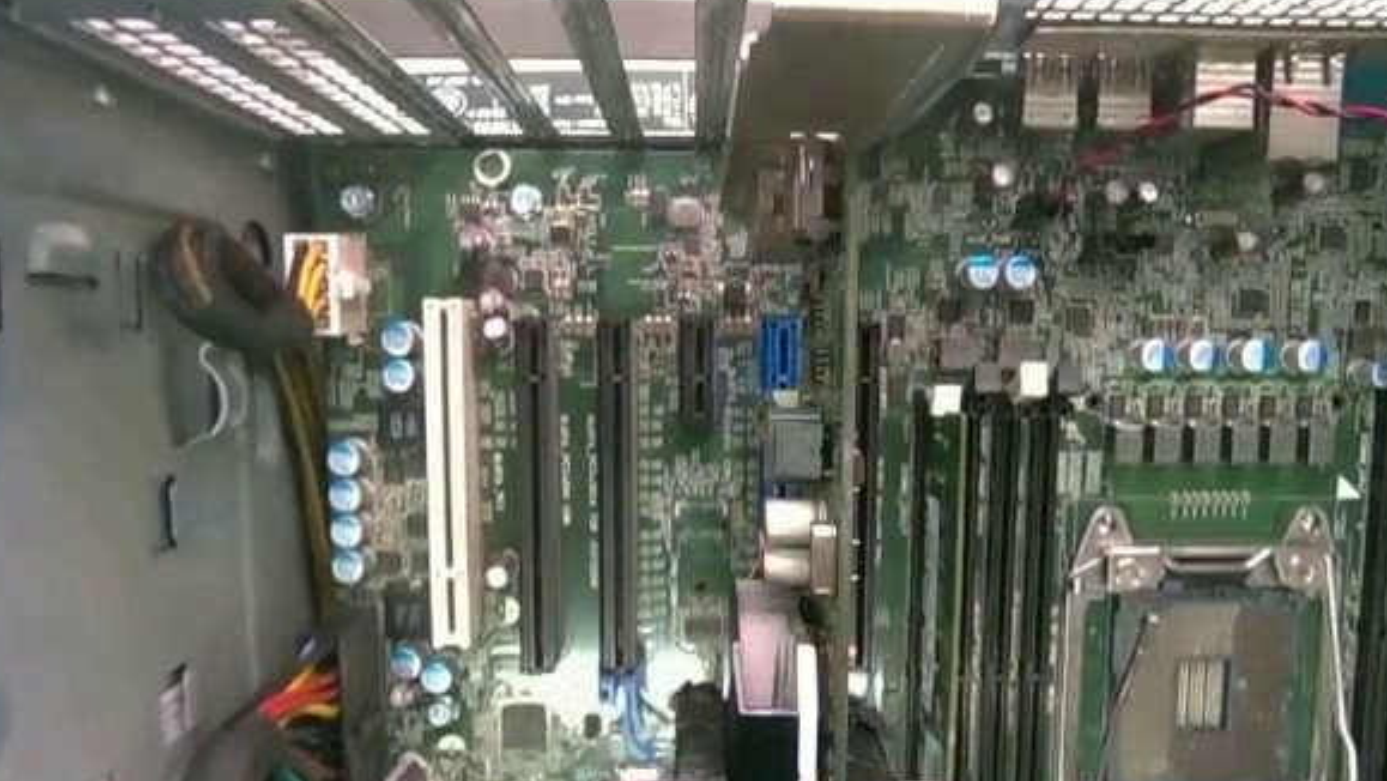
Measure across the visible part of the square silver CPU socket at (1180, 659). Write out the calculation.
Real span ≈ 7.4 cm
Edge pixels: (1065, 656), (1328, 665)
Apparent span = √((1328 − 1065)² + (665 − 656)²) = 263 px
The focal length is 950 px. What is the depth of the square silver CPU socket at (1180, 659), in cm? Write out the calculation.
Depth = focal length × real span / apparent span = 950 × 7.4 / 263 = 26.7 cm
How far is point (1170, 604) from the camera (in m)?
0.250
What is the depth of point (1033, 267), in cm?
23.4
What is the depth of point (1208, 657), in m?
0.253
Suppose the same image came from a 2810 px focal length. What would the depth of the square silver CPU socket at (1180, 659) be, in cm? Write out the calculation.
Depth = focal length × real span / apparent span = 2810 × 7.4 / 263 = 79.1 cm
